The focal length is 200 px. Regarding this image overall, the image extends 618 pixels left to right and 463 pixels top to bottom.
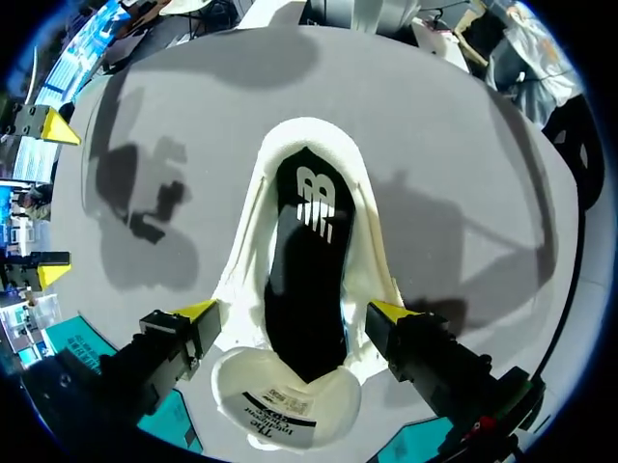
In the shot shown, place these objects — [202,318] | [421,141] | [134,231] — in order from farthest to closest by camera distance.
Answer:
[134,231], [421,141], [202,318]

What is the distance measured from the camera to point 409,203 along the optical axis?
19.0 centimetres

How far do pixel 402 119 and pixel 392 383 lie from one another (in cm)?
33.3

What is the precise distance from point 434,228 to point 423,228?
0.048ft

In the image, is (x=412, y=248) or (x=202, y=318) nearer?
(x=202, y=318)

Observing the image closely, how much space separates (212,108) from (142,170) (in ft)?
0.430

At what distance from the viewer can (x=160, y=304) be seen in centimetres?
21.7

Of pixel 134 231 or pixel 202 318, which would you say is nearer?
pixel 202 318

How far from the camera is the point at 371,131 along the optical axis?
0.627ft

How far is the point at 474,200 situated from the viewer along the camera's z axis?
0.597ft

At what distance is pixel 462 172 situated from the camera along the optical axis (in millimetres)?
183

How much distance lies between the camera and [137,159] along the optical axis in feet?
0.702

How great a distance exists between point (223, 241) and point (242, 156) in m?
0.093

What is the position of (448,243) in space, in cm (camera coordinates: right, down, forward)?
(16.7, 1.6, 18.7)

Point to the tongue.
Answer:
(291, 391)

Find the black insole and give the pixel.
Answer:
[304, 280]

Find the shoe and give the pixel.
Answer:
(367, 261)

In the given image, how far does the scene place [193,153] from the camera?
20.7 centimetres

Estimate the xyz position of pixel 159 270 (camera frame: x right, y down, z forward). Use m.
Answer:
(-0.181, 0.053, 0.215)

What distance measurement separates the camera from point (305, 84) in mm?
194
